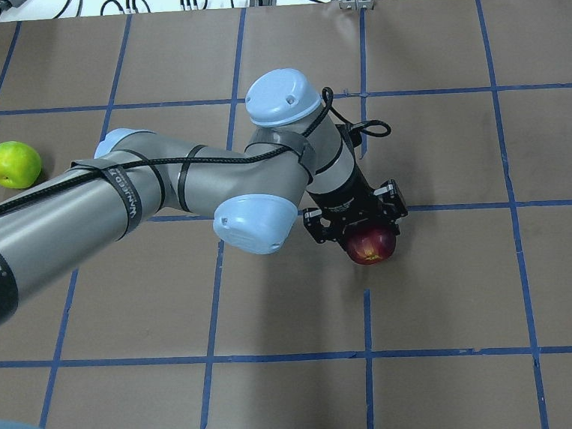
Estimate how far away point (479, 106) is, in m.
0.95
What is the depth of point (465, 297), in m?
0.81
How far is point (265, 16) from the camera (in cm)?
107.8
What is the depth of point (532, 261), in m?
0.83
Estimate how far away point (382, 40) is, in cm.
103.5
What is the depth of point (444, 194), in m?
0.89
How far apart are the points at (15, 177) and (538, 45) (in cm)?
97.3
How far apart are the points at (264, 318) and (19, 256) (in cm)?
47.5
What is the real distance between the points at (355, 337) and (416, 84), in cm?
48.8
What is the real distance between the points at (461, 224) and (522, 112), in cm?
25.1
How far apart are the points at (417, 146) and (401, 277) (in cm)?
24.8
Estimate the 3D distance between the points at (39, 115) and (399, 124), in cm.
68.8
